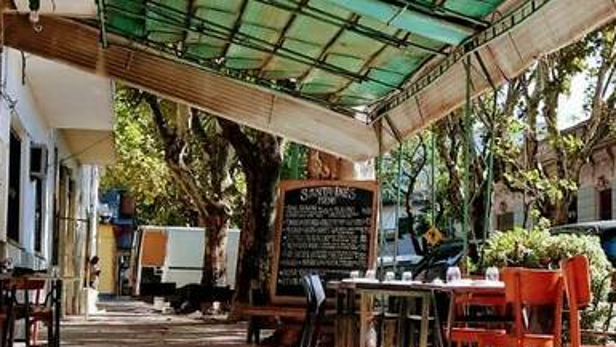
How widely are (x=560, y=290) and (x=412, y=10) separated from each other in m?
3.96

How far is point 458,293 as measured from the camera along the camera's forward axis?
831 centimetres

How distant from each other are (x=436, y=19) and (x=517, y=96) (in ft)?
33.9

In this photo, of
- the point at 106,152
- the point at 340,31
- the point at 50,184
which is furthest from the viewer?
the point at 106,152

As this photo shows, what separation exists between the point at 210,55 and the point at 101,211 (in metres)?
44.8

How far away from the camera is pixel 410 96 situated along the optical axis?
1293 centimetres

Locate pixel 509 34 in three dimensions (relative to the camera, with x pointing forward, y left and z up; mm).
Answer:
(9871, -1795, 1241)

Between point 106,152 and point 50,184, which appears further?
point 106,152

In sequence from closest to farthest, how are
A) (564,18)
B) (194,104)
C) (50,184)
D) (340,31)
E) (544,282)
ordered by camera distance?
(544,282)
(564,18)
(340,31)
(194,104)
(50,184)

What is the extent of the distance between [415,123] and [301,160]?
39.5 ft

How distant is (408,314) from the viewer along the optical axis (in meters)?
11.6

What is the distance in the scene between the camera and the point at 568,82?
19.8 meters

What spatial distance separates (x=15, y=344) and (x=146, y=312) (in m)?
16.8

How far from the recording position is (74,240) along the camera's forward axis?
25.6 m

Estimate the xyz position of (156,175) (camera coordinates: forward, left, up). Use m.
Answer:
(36.15, 4.85, -0.06)

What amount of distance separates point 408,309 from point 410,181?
54.7ft

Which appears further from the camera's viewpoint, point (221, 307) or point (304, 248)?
point (221, 307)

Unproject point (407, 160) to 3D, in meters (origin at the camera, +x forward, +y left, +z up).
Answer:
(30.47, -2.72, 0.35)

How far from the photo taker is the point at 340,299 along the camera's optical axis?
12078mm

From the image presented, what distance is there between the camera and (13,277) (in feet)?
30.2

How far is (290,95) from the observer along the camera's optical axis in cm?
1425

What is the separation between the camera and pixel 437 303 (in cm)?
927
